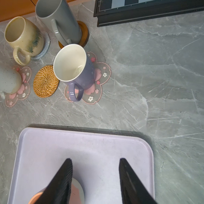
Measured along the approach axis, the fingertips are short of the brown ringed disc at <85, 32> by 13.9 in.
To bring the jaws onto the brown ringed disc at <85, 32> vertically in the wrist view, the gripper should travel 4.1 in up.
The depth of the tall grey mug at <60, 19> is 11.0 in.
Using the gripper's own axes, the move from the fingertips to the grey spiral coaster at <45, 46> is 7.3 in to the left, 2.5 in up and 15.4 in forward.
The lateral offset of the brown ringed disc at <85, 32> from the gripper fingertips is 1.4 in to the left.
